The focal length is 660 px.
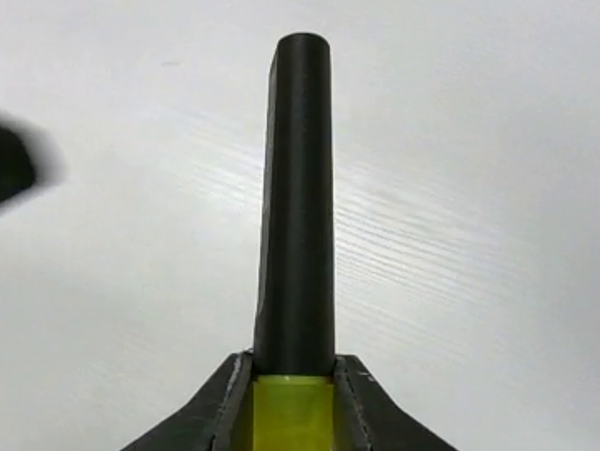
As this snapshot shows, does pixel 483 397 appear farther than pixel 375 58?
No

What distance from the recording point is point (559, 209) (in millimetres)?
348

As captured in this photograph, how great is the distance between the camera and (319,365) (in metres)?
0.129

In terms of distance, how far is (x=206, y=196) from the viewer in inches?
15.60

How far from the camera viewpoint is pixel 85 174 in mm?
421

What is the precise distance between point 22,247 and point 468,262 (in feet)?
0.899

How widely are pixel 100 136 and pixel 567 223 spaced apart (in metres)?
0.288

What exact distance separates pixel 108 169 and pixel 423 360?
22.9 centimetres

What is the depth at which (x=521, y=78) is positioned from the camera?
1.242 feet

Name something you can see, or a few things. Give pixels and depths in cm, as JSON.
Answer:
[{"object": "black yellow-ended highlighter", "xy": [295, 198], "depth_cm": 14.2}]

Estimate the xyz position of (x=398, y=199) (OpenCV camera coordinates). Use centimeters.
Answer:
(5.5, -1.4, 36.9)

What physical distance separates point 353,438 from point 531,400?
257 mm

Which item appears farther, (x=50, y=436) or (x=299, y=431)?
(x=50, y=436)

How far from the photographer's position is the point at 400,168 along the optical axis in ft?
1.232

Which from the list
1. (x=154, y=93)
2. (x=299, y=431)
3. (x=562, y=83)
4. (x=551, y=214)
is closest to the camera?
(x=299, y=431)

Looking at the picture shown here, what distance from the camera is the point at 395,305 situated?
1.146 ft

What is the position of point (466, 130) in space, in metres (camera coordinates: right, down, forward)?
(0.094, -0.053, 0.375)

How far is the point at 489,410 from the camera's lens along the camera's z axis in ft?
1.053
